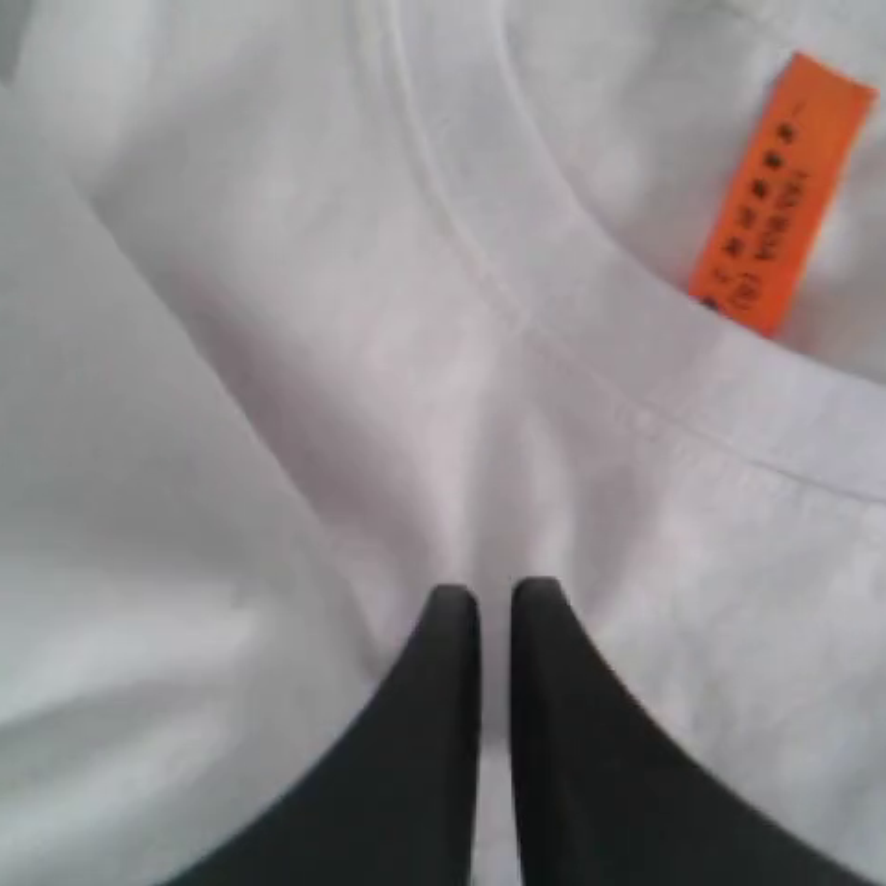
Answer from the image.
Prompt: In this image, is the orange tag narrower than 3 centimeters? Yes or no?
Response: Yes.

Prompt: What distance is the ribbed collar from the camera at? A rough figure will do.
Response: 15 centimeters.

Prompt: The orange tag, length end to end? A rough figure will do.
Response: 4 centimeters.

